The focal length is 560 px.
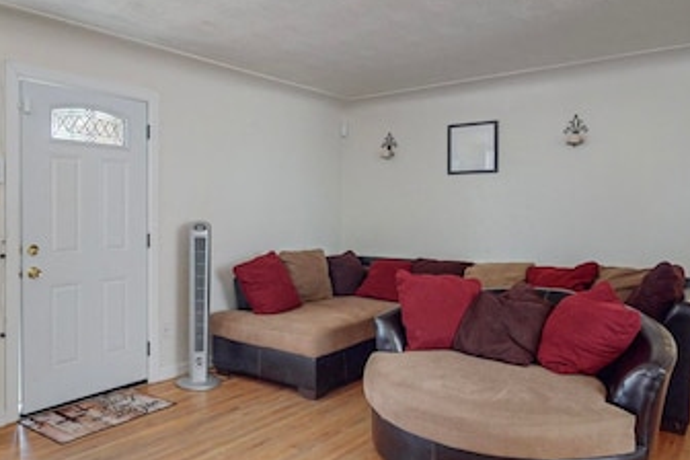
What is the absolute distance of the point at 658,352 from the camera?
8.38 ft

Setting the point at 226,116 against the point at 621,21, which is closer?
the point at 621,21

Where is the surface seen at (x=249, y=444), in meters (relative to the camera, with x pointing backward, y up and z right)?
(-3.08, -1.17, -0.53)

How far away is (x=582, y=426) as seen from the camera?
7.78ft

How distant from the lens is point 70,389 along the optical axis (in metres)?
3.58

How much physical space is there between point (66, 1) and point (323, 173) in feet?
10.5

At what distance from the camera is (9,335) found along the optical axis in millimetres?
3249

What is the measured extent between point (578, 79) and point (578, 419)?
3208 millimetres

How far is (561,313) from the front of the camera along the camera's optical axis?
3.00 m

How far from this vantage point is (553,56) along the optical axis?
4.22m

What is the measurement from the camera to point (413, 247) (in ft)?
18.3

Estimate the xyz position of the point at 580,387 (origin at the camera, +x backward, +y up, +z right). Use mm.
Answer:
(-2657, -712, 1063)

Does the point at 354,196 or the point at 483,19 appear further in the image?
the point at 354,196

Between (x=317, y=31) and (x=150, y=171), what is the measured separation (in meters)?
1.56

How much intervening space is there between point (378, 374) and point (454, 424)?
0.54 metres

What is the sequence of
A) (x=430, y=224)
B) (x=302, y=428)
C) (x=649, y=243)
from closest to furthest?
(x=302, y=428), (x=649, y=243), (x=430, y=224)

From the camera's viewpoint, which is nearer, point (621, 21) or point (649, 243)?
point (621, 21)

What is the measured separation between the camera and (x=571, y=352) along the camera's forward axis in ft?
9.38

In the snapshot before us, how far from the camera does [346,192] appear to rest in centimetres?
606

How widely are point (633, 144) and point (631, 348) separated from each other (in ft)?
7.47

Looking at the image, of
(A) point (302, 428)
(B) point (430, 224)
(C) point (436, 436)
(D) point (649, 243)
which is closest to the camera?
(C) point (436, 436)

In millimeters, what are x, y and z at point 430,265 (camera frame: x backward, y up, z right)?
(-5044, -311, 740)

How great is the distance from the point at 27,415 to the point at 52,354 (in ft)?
1.24
